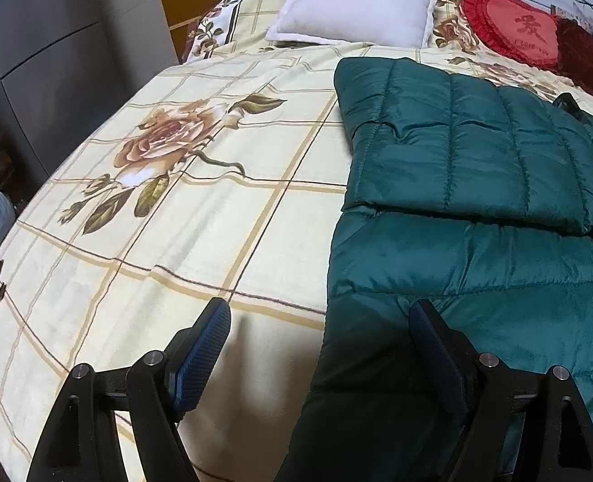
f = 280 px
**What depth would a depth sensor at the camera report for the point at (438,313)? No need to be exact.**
Its depth is about 9 cm.

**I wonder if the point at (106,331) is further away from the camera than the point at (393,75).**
Nope

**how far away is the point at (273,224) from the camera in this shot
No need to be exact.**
18 cm, roughly.

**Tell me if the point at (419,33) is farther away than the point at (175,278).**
Yep

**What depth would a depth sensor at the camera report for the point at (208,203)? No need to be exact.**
Around 21 cm.

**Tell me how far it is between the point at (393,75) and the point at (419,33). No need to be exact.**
The distance is about 53 cm.

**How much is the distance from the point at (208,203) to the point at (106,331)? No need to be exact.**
My estimate is 12 cm.

